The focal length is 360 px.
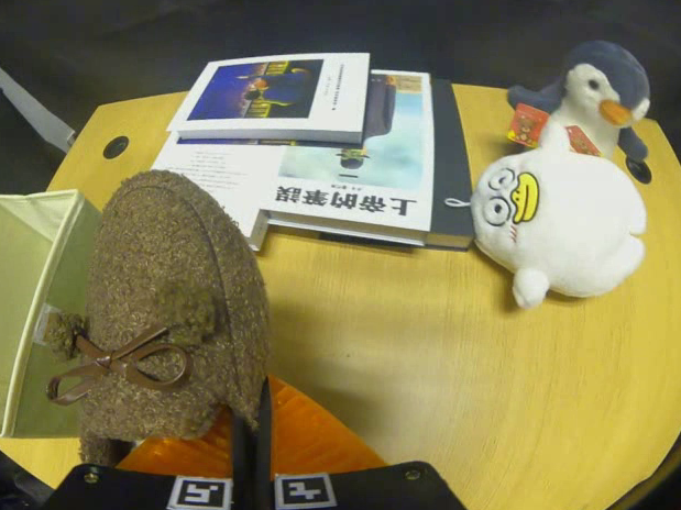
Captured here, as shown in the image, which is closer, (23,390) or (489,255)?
(23,390)

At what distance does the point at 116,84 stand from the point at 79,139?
166 mm

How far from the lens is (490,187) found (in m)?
0.333

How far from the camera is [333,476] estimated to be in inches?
2.80

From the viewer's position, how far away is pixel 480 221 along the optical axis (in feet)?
1.127

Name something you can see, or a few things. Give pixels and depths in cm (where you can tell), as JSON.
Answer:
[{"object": "wooden table", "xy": [475, 379], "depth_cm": 32.6}, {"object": "penguin plush", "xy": [602, 93]}, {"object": "pale fabric storage box", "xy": [7, 325], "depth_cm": 31.8}, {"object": "white plush duck", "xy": [563, 231], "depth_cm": 27.5}, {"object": "brown fuzzy shoe", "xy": [178, 291], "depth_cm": 10.8}]

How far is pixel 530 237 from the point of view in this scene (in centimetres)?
29.6

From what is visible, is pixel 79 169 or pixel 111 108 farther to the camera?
pixel 111 108

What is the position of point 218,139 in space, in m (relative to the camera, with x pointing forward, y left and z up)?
(0.397, 0.142, 0.162)

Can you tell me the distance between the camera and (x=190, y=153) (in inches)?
15.52

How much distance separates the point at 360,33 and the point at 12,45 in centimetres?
78.6

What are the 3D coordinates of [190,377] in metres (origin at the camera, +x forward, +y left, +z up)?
(0.101, 0.045, -0.045)

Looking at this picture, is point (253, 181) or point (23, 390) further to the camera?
point (253, 181)

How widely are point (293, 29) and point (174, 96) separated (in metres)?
0.292

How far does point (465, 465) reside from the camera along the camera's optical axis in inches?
11.16

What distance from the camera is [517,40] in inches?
16.72

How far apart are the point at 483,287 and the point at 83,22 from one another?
2.750 ft

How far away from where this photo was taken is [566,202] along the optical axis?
274 mm
